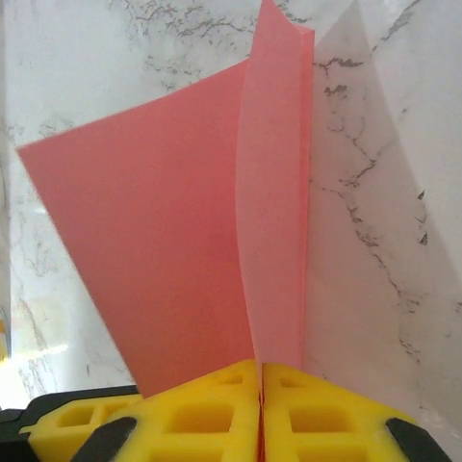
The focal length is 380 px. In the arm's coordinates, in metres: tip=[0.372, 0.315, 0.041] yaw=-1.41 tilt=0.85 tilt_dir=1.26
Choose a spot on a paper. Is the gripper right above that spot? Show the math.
Paper: at (171, 220)
Going straight down, the gripper lands at: (326, 351)
Gap right in the picture: about -0.031 m
Gap up in the picture: about 0.038 m
Picture right, in the arm's axes = (cos(yaw), sin(yaw)) = (cos(-1.41), sin(-1.41)) = (0.160, -0.987)
Picture up, in the arm's axes = (-sin(yaw), cos(yaw)) = (0.987, 0.160)
Move = gap right * picture right + gap up * picture up = -0.031 * (0.160, -0.987) + 0.038 * (0.987, 0.160) = (0.033, 0.037) m
Target = tip + move = (0.372, 0.315) + (0.033, 0.037) = (0.405, 0.352) m
Distance to move = sqrt(0.033^2 + 0.037^2) = 0.050 m
Lined up (within 0.02 m)? 0.050 >= 0.02, so no
